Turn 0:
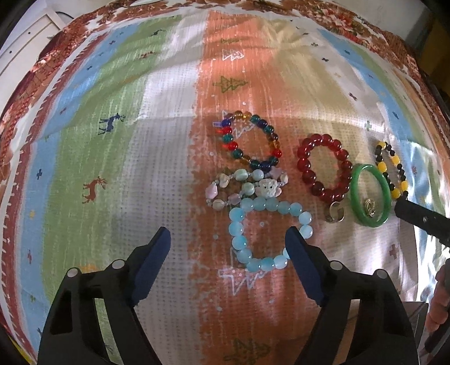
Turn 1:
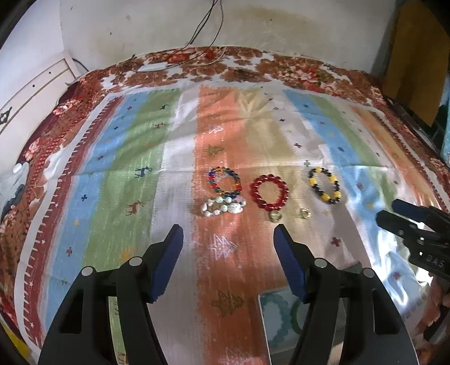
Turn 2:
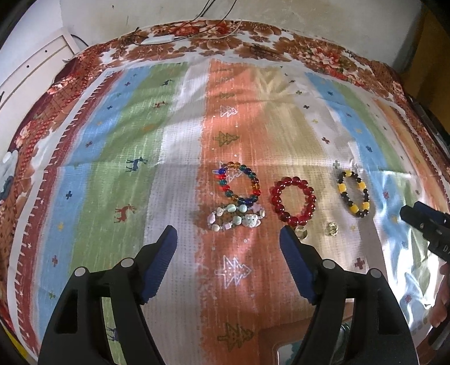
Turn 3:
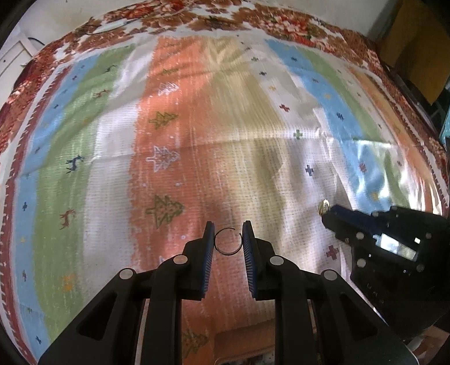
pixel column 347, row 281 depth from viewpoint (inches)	6.4
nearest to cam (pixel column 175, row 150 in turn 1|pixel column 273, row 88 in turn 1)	pixel column 175, row 150 in turn 1
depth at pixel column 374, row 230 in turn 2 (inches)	8.3
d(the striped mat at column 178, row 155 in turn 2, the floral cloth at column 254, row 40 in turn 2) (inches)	25.4
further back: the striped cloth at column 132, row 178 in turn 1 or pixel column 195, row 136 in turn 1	pixel column 195, row 136 in turn 1
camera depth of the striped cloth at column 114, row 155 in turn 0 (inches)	6.1
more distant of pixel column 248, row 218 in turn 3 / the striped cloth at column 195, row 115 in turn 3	striped cloth at column 195, row 115 in turn 3
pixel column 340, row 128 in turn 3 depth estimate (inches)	10.7
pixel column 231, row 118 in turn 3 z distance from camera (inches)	9.6
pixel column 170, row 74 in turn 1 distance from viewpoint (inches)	25.4
